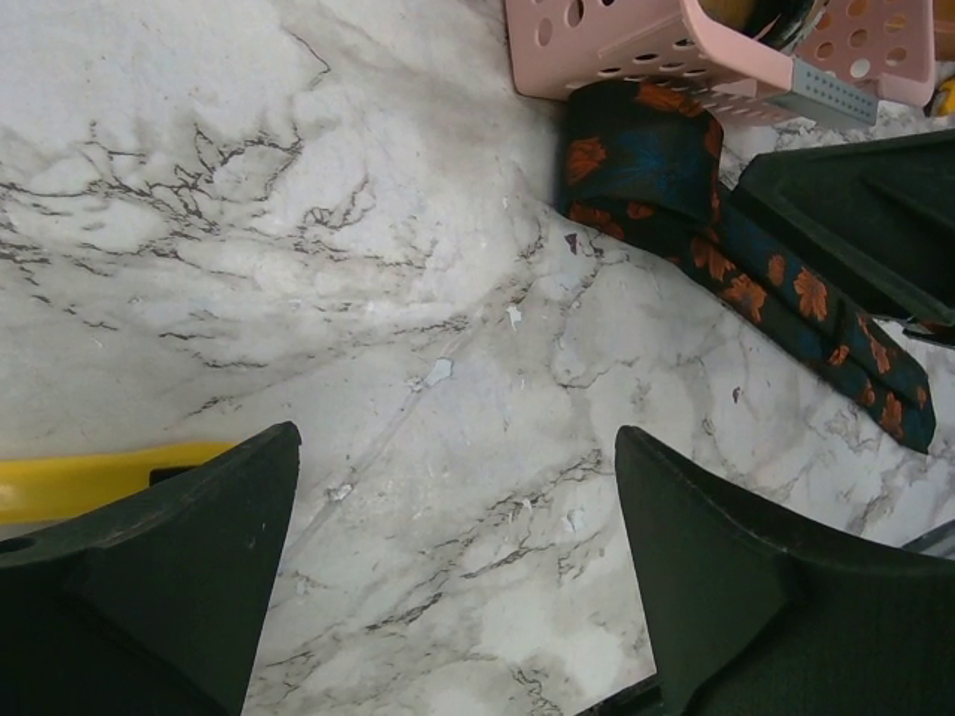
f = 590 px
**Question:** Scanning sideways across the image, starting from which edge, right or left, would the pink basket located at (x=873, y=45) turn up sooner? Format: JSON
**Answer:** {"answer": "right"}

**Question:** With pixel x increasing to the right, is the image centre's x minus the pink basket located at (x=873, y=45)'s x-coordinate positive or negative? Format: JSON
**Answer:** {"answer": "negative"}

